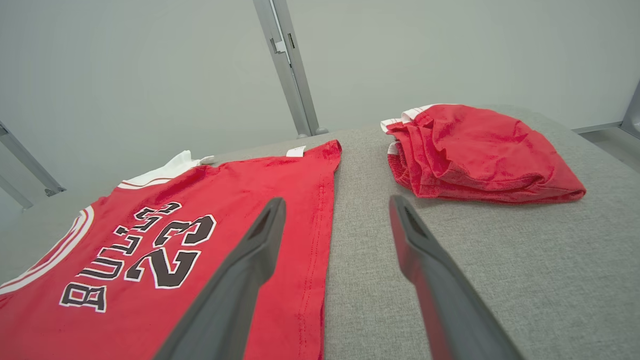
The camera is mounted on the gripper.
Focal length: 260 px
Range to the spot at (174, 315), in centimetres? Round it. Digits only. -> 22
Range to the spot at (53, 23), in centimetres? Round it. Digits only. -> 63
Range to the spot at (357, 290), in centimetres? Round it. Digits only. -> 20
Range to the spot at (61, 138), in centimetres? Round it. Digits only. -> 82
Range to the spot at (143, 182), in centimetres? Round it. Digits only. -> 44
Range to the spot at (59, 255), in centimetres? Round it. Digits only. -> 32
